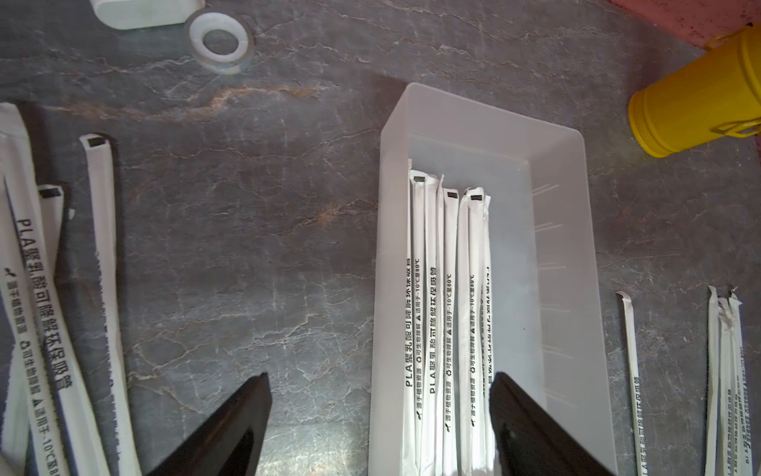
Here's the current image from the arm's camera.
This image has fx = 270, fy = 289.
For alignment with the storage box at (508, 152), how should the TCP move sideways and vertically in the tool frame, in m? Reply in plain English.
0.134 metres to the right and 0.036 metres up in the end effector's frame.
Along the approach axis only, how far from the fingertips to the storage box, in m? Tell me briefly.
That'd be 0.216 metres.
